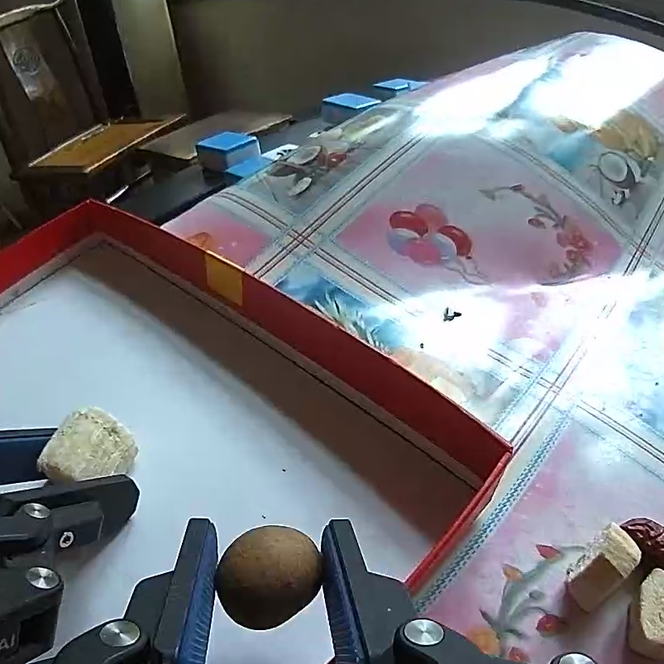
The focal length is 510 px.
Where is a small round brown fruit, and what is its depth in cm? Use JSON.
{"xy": [267, 586], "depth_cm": 10.8}
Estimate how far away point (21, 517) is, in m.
0.114
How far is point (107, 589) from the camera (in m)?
0.154
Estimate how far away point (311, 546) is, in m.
0.117
